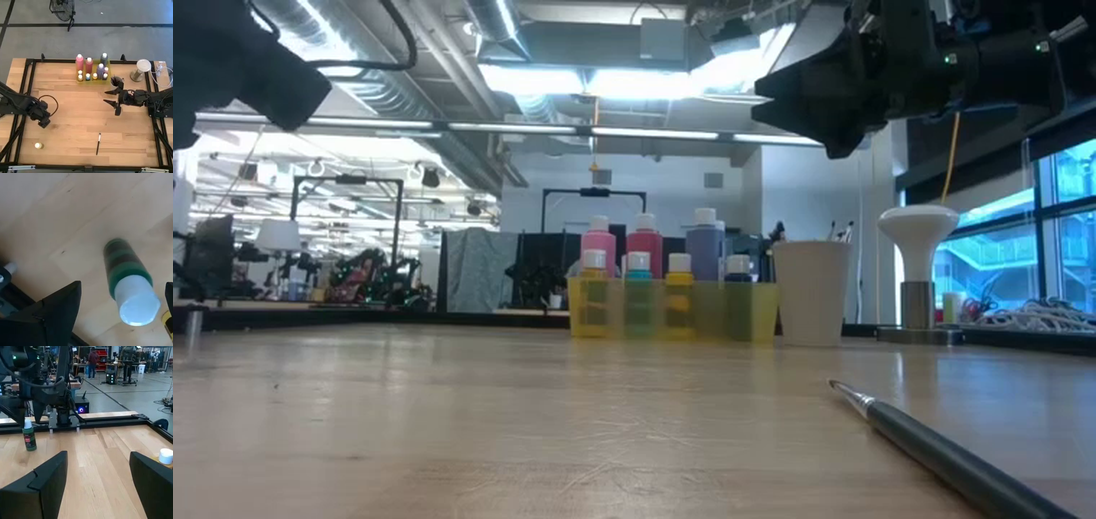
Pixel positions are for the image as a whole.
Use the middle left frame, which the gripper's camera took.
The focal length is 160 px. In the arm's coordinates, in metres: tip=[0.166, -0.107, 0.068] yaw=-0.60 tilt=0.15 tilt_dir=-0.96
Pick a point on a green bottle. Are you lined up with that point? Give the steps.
Green bottle: at (129, 283)
Going straight down, the gripper lands at: (123, 288)
Error right in the picture ≈ 0.003 m
Error up in the picture ≈ 0.007 m
Picture right, in the arm's axes = (cos(yaw), sin(yaw)) = (cos(-0.60), sin(-0.60)) = (0.825, -0.565)
Picture up, in the arm's axes = (-sin(yaw), cos(yaw)) = (0.565, 0.825)
Move = error right × picture right + error up × picture up = 0.003 × (0.825, -0.565) + 0.007 × (0.565, 0.825) = (0.006, 0.004) m
New position = tip + move = (0.166, -0.107) + (0.006, 0.004) = (0.172, -0.103) m
Length of the move = √(0.006² + 0.004²) = 0.007 m
Lined up (within 0.02 m)? 0.007 < 0.02, so yes
